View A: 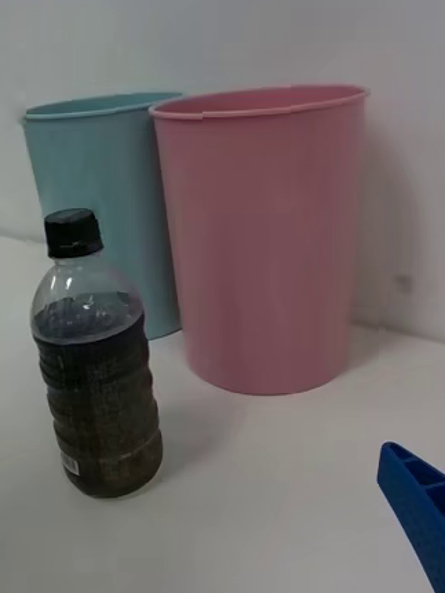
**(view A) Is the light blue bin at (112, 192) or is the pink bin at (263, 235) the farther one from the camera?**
the light blue bin

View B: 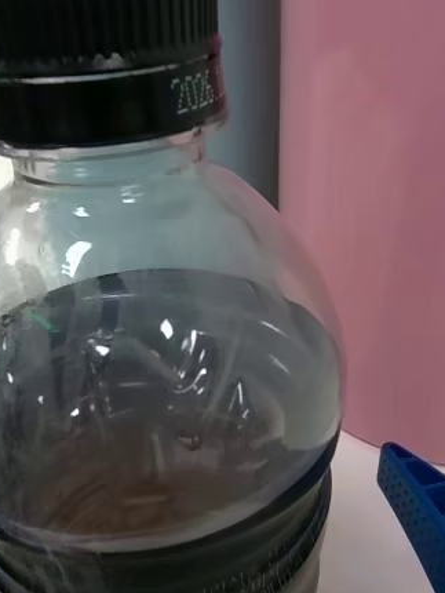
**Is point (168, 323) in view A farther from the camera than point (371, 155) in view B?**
yes

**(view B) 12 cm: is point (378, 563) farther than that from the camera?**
yes

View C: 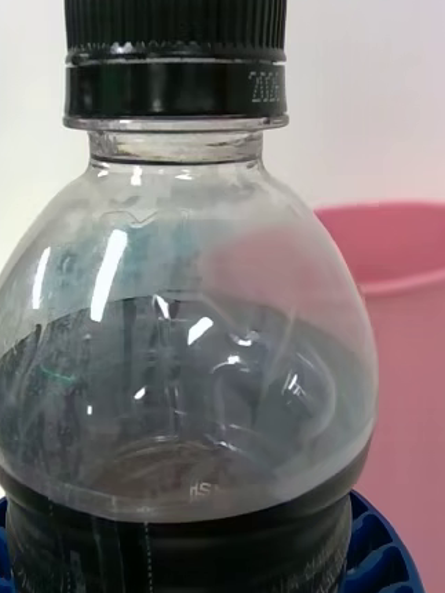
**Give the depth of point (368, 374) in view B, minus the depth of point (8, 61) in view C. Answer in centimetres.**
-33.3 cm

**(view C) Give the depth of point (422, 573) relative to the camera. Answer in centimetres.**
30.0 cm

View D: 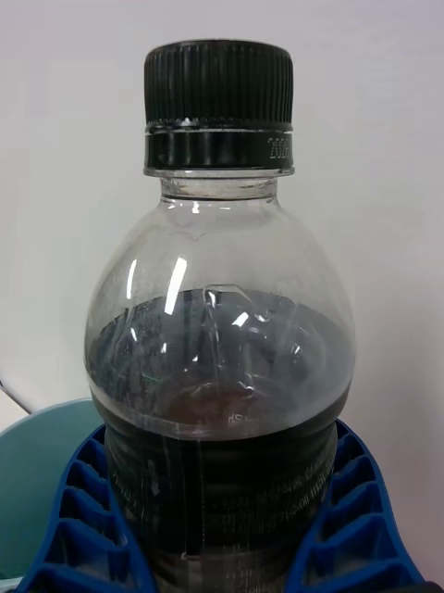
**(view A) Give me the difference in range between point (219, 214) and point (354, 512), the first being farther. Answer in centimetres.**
5.6 cm

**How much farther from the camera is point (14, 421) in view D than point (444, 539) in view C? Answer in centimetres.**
37.5 cm

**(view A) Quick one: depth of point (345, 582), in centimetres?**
28.9 cm

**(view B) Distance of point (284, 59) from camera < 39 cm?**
yes

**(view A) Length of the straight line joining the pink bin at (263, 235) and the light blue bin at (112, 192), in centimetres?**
15.5 cm

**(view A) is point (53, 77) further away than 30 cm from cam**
yes

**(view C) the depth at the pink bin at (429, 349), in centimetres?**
24.7 cm

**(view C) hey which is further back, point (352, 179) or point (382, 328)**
point (352, 179)

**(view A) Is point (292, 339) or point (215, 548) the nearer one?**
point (215, 548)

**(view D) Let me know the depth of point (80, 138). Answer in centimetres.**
33.6 cm

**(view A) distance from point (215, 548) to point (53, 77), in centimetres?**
59.8 cm

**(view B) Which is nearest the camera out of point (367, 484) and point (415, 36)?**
point (415, 36)

